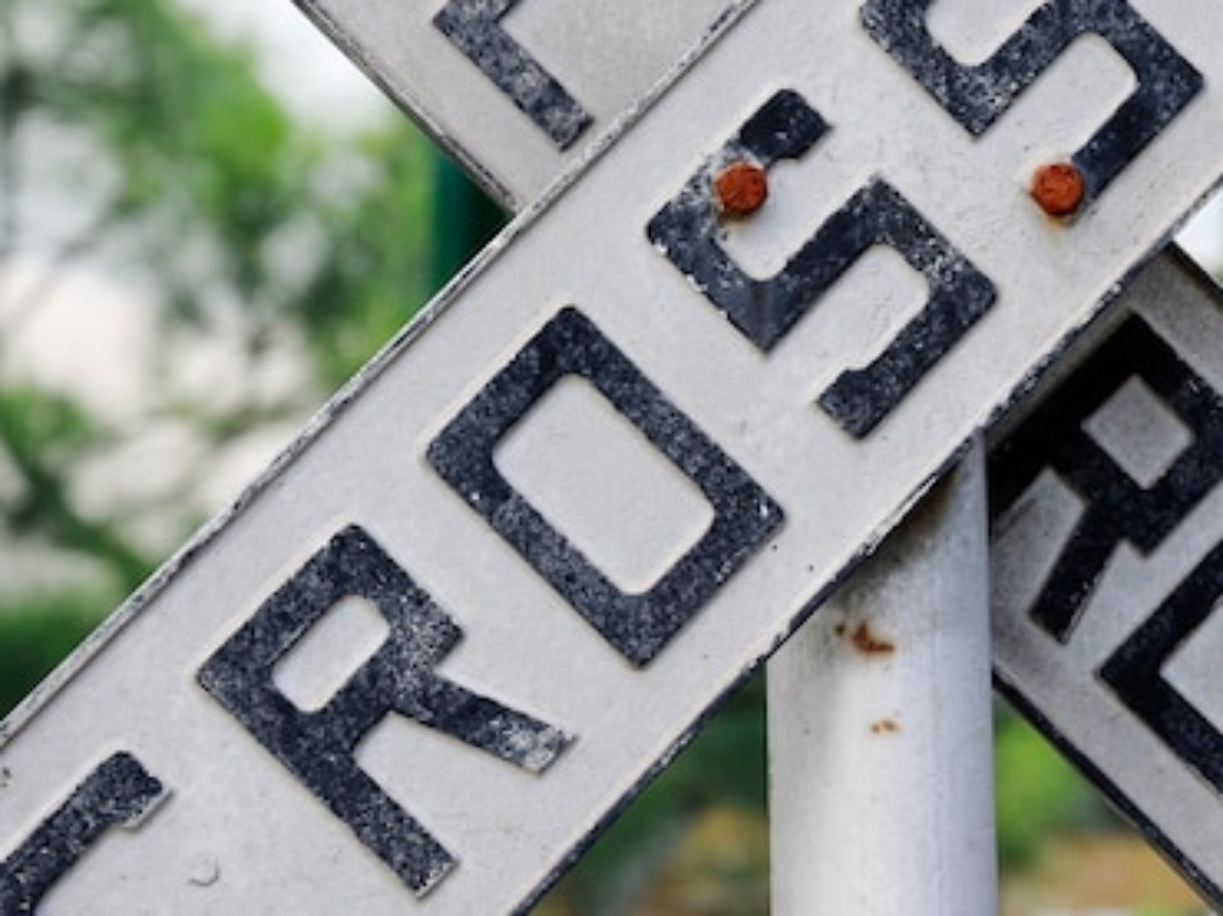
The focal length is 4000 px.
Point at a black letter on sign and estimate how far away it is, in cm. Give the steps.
Position in the image: (365, 699)
Opposite edges: (279, 590), (454, 861)
Apparent size = sqrt((454 - 279)^2 + (861 - 590)^2) = 323 px
Real size ≈ 16.0 cm
Distance from the camera = focal length * real size / apparent size = 4000 * 16.0 / 323 = 198.1 cm
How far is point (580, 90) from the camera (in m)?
2.165
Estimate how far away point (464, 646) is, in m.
1.991
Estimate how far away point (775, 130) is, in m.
2.025
